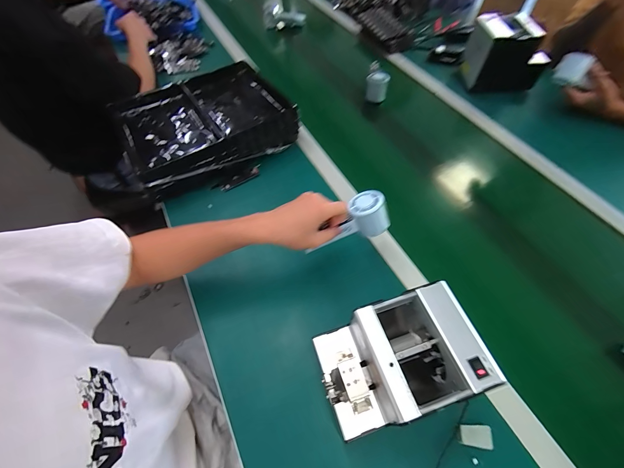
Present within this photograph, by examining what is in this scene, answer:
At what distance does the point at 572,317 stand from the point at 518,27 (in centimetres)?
77.6

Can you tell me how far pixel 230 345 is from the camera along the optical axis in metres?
0.49

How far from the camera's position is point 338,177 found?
778mm

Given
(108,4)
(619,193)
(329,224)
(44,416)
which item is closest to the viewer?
(44,416)

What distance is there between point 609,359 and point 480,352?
0.64 m

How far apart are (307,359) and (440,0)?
4.955ft

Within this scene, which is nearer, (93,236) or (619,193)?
(93,236)

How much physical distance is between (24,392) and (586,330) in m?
1.03

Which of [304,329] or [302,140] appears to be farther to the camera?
[302,140]

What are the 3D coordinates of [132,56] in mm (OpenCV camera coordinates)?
(-607, -600, 975)

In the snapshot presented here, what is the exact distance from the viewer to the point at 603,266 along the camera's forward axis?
744 mm

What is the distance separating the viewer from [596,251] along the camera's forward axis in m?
0.77

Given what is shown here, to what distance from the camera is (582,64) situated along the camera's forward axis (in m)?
0.68

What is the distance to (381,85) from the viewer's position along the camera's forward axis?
794 mm

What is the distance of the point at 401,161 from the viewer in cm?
83.2

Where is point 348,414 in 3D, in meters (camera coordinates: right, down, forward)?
(0.044, 0.218, 0.350)

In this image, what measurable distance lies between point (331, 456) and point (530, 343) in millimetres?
704

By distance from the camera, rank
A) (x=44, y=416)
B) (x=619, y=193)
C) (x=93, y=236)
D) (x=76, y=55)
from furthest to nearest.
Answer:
(x=76, y=55) > (x=619, y=193) > (x=93, y=236) > (x=44, y=416)

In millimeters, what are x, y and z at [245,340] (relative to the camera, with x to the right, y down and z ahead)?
(-114, 183, 496)

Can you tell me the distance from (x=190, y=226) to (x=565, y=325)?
3.074ft

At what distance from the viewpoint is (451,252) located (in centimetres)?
92.4

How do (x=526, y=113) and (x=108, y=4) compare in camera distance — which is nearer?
(x=526, y=113)

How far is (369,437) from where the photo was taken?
1.332ft
